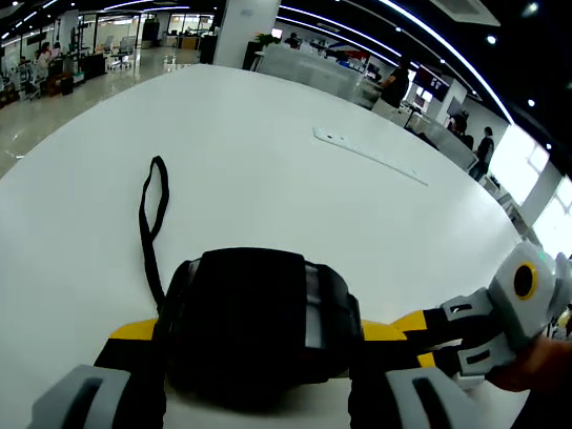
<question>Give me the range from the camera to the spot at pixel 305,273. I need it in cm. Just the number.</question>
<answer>7.1</answer>
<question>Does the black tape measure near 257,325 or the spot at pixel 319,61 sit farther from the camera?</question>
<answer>spot at pixel 319,61</answer>
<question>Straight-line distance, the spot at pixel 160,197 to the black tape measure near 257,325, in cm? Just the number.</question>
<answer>17.0</answer>
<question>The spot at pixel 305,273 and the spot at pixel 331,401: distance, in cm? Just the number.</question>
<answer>10.8</answer>
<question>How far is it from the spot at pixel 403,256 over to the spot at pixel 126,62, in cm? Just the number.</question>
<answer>560.6</answer>
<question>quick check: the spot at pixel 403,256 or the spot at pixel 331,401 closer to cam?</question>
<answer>spot at pixel 331,401</answer>
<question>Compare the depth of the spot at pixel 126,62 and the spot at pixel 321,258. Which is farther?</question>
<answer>spot at pixel 126,62</answer>
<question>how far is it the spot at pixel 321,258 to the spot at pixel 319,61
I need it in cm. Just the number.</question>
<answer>98.6</answer>
